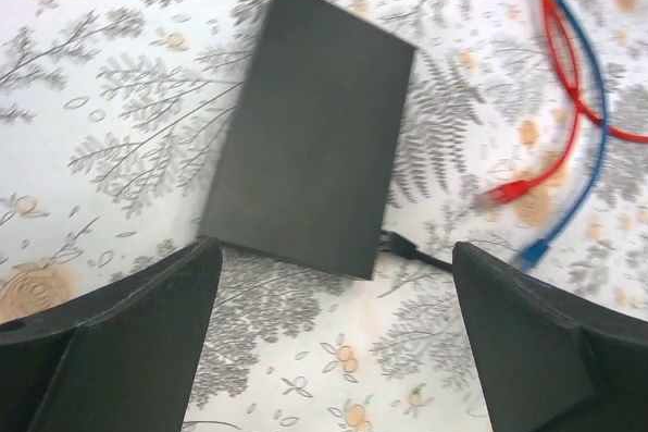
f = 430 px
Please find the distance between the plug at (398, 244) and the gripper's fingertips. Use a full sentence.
Measured at the fingertips, my distance to the plug at (398, 244) is 12.6 centimeters.

